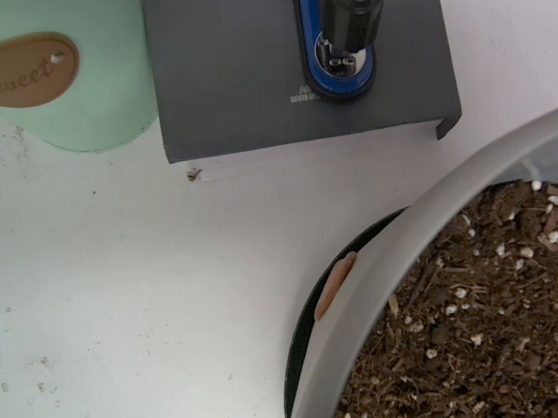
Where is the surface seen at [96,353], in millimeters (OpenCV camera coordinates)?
(-113, 87, 251)

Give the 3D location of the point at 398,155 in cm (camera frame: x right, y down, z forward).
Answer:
(8.3, -3.4, 25.7)

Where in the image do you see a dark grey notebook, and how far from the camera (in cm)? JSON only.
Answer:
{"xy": [217, 35], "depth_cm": 23.6}

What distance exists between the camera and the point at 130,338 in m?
0.25

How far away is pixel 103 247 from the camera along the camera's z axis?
26.3 centimetres

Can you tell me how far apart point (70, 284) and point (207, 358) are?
3.85 inches

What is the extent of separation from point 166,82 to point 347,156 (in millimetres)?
117

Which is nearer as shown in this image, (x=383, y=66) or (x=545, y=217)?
(x=545, y=217)

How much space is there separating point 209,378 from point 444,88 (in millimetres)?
223

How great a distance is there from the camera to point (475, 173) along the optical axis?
7.9 cm

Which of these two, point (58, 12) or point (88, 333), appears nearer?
point (58, 12)

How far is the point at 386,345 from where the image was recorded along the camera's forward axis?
14.0 centimetres

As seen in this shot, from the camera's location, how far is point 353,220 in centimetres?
25.2

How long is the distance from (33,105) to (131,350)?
0.458 ft

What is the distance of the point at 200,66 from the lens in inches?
9.19

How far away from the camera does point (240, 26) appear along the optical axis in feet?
0.78

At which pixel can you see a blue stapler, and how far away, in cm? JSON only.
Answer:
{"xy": [338, 7], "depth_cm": 17.6}

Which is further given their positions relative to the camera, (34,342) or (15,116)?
(34,342)

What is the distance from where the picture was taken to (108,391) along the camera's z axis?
0.808 feet
